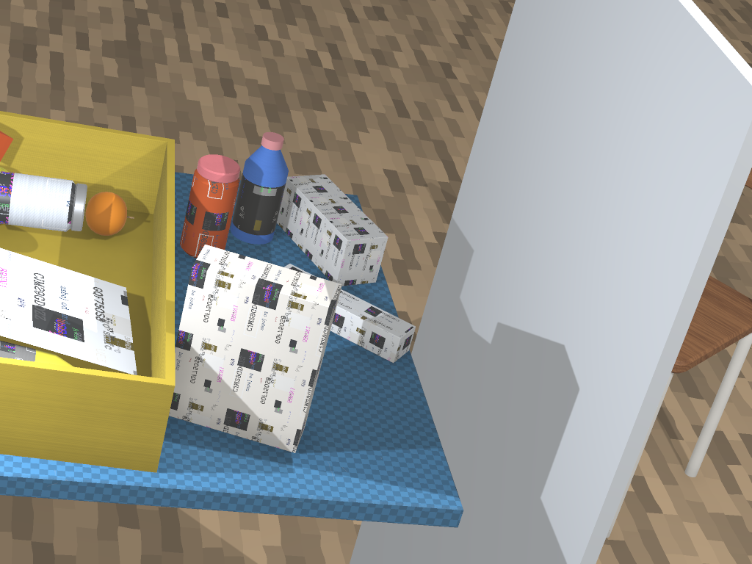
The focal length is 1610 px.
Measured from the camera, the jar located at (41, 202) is 2.1 metres away.
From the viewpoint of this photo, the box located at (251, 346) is 1.8 metres away.
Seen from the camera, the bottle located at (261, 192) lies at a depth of 2.3 metres.
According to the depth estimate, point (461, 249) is 2.5 metres from the camera.
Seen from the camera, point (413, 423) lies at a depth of 2.0 metres.
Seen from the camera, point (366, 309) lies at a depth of 2.1 metres.
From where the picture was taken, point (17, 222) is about 2.1 metres away.
